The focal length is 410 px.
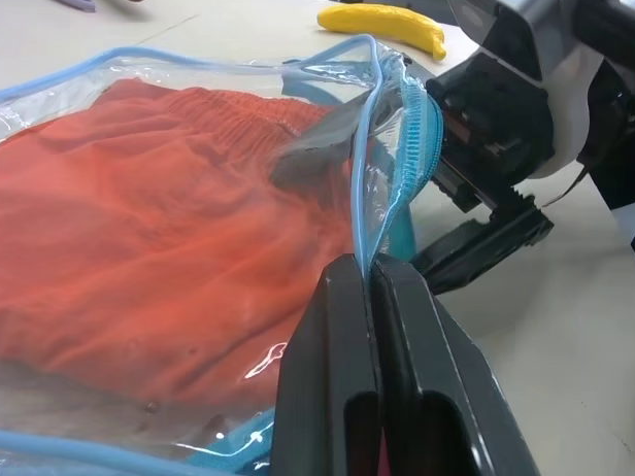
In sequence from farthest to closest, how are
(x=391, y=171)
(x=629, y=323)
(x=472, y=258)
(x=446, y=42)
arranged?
(x=446, y=42)
(x=629, y=323)
(x=472, y=258)
(x=391, y=171)

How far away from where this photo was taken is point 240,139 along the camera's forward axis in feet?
0.575

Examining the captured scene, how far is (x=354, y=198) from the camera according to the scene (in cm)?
10.3

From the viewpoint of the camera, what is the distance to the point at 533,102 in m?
0.151

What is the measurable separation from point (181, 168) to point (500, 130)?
128mm

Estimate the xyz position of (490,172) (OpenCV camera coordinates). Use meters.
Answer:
(0.072, -0.027, 0.168)

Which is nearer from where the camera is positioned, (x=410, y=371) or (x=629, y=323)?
(x=410, y=371)

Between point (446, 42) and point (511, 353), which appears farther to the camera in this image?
point (446, 42)

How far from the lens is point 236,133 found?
178mm

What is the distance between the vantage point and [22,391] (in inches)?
4.99

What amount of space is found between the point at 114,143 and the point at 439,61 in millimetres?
438

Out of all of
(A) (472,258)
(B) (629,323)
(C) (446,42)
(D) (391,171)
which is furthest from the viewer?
(C) (446,42)

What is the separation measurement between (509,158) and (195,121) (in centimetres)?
13.6

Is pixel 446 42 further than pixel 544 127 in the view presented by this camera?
Yes

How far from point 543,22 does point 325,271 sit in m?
0.105

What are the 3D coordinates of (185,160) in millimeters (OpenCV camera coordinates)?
(-53, -31, 163)

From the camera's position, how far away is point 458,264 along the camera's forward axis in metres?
0.149

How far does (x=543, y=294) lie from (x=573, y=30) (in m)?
0.137

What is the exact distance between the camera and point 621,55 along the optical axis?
11.5 centimetres

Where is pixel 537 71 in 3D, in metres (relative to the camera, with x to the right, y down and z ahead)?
(0.073, -0.056, 0.134)

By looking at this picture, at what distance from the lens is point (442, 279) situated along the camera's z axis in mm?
148

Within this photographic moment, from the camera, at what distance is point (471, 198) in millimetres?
172
